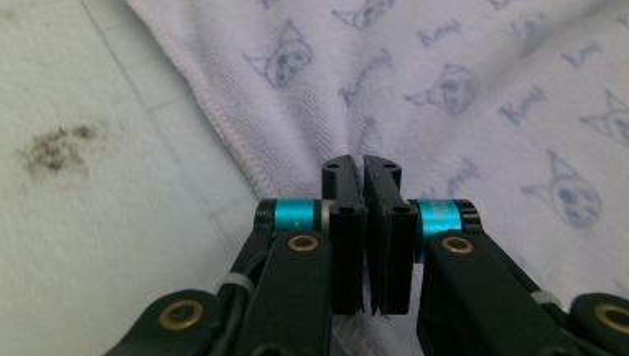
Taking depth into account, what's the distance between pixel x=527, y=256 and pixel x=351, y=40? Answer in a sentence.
The estimated distance from pixel x=351, y=40 to pixel x=527, y=256 is 10.8 cm.
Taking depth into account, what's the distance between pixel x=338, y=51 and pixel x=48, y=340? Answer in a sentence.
The estimated distance from pixel x=48, y=340 to pixel x=338, y=51 is 13.3 cm.
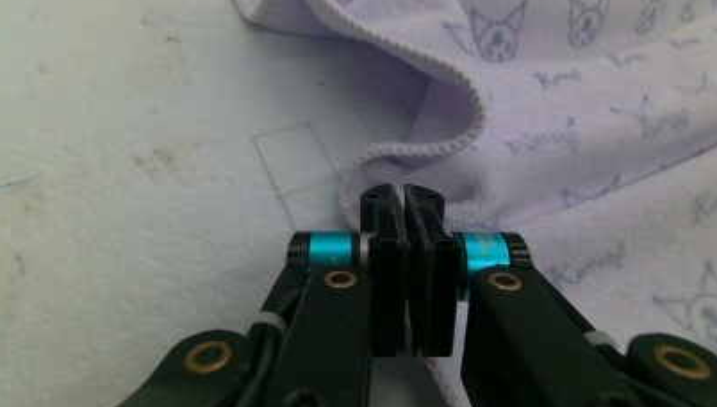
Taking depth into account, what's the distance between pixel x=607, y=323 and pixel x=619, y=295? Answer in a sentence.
The estimated distance from pixel x=619, y=295 to pixel x=607, y=323 is 1.4 cm.
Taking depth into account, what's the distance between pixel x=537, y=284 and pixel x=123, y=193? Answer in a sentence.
The estimated distance from pixel x=123, y=193 to pixel x=537, y=284 is 10.6 cm.
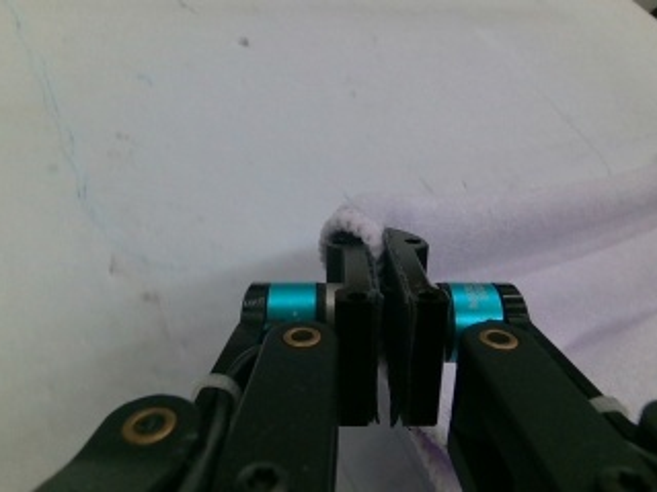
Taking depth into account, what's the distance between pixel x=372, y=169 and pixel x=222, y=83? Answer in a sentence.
The estimated distance from pixel x=222, y=83 to pixel x=372, y=169 is 7.6 cm.
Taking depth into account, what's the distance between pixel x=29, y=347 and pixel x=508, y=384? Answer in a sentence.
The estimated distance from pixel x=508, y=384 to pixel x=29, y=347 is 11.4 cm.
